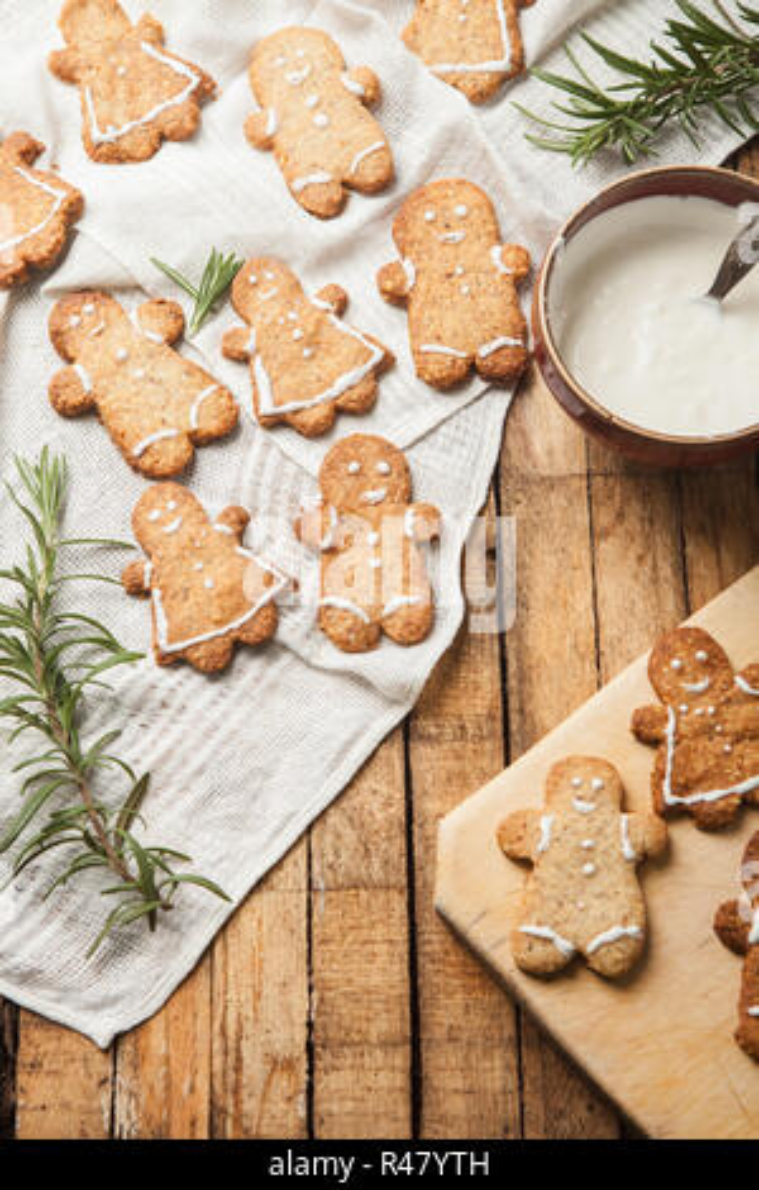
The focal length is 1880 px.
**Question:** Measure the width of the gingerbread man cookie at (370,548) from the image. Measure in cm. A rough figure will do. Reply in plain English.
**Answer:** The width of the gingerbread man cookie at (370,548) is 6 cm.

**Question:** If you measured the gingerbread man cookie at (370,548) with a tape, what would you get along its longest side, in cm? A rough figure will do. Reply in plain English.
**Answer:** End to end, the gingerbread man cookie at (370,548) spans about 9 cm.

